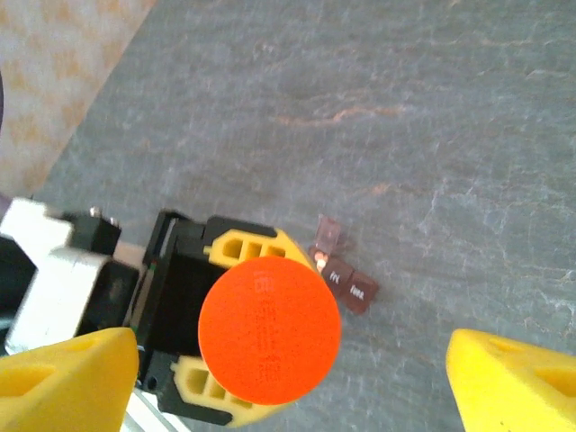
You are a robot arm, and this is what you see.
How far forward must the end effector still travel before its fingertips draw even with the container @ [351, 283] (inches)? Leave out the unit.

9.1

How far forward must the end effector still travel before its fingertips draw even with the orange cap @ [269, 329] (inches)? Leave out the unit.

0.9

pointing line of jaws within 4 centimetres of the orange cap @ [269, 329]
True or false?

true

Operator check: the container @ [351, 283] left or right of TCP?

right

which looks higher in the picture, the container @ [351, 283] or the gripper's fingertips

the container @ [351, 283]

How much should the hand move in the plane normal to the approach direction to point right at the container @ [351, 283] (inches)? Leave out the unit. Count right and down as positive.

(2.4, 6.1)

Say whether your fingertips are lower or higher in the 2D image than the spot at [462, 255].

lower

